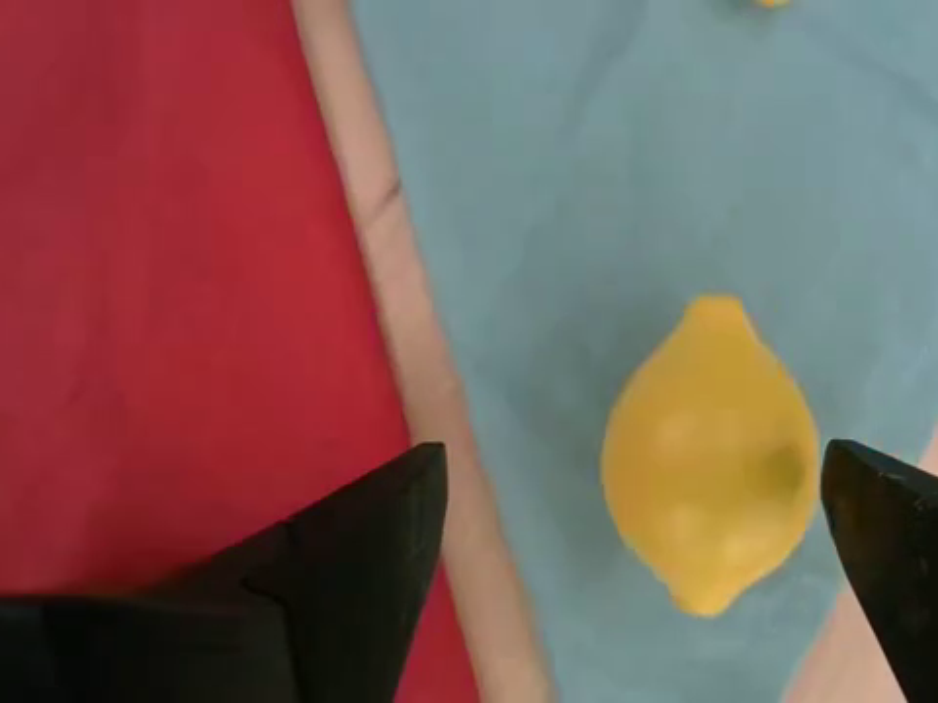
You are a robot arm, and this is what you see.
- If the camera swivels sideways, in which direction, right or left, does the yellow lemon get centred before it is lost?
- right
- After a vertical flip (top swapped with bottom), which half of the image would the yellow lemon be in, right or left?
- right
